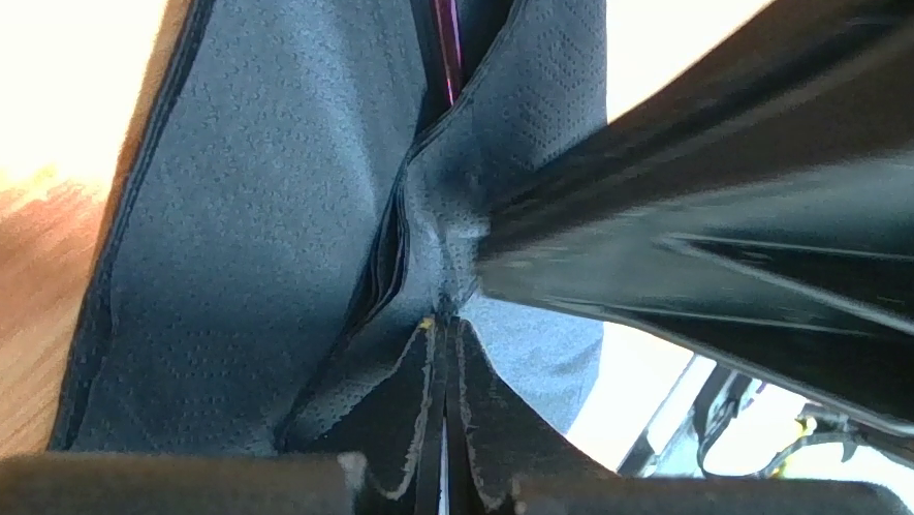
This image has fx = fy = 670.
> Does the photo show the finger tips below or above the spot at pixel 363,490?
The finger tips appear above the spot at pixel 363,490 in the photo.
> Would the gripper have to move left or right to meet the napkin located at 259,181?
Should be left.
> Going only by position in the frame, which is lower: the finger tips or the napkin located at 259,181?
The finger tips are lower in the frame.
